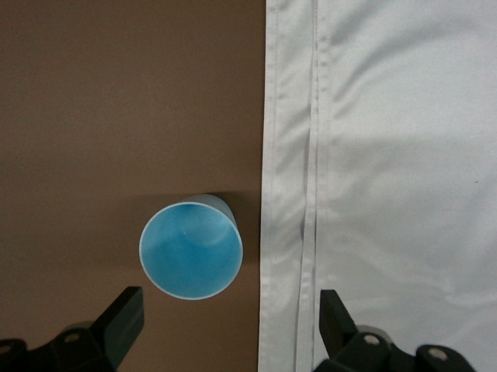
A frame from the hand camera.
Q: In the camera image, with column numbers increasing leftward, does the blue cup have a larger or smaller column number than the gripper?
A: Larger
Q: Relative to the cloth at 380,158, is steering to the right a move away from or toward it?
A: Toward
